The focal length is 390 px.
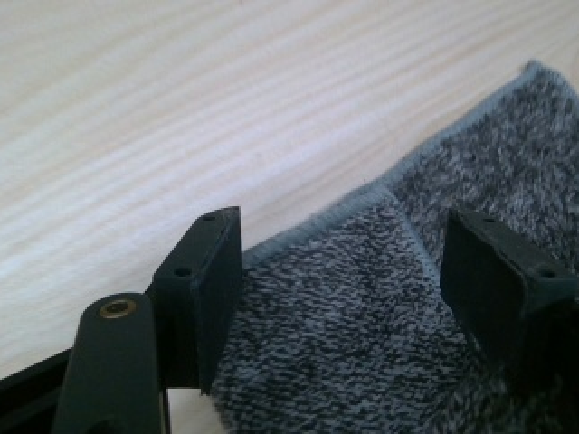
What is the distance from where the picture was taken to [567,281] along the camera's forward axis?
0.215 ft

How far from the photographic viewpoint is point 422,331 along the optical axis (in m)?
0.117

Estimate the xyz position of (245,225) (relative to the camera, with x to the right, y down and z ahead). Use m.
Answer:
(-0.016, 0.003, 0.147)

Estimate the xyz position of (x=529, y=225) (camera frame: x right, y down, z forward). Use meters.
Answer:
(0.096, 0.003, 0.151)

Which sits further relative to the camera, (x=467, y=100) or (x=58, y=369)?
(x=467, y=100)

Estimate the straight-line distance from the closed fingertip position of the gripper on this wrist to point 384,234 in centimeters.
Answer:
2.7

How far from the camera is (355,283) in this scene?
0.124 meters

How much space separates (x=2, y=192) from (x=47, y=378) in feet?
0.354

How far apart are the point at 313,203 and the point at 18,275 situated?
0.104 metres

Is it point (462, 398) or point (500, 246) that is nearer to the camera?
point (500, 246)

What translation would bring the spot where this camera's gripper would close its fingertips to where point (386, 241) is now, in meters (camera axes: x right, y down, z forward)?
(0.018, 0.001, 0.020)

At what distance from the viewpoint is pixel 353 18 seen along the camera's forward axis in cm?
18.9

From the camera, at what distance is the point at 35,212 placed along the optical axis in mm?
143

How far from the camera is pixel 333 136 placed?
16.3 centimetres

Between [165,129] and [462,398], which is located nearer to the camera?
[462,398]

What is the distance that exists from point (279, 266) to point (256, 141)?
58mm

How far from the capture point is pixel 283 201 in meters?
0.151

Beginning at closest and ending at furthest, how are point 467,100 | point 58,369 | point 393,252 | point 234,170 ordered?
point 58,369
point 393,252
point 234,170
point 467,100

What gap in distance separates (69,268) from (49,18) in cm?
11.5

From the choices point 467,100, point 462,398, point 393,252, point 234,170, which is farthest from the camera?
point 467,100

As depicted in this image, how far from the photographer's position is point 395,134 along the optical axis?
0.543ft

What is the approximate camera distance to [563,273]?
0.220ft

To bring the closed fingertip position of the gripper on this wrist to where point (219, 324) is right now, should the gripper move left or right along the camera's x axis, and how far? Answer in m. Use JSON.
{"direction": "left", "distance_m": 0.030}

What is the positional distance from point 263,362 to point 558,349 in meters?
0.071

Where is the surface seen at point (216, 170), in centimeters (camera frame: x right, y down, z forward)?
(-2.8, -1.8, 15.4)

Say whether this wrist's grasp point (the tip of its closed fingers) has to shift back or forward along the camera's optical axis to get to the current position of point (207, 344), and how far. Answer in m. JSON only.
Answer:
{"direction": "back", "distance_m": 0.036}

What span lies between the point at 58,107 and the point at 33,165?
26 millimetres
